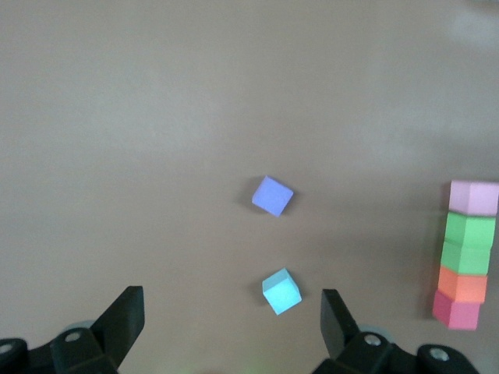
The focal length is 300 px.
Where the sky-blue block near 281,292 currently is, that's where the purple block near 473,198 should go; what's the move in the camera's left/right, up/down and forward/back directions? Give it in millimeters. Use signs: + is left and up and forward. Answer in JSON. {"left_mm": 384, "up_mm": -199, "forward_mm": 31}
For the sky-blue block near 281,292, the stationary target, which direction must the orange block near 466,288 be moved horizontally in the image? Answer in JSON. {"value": "left"}
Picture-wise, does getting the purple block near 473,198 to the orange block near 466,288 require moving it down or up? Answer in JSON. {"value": "down"}
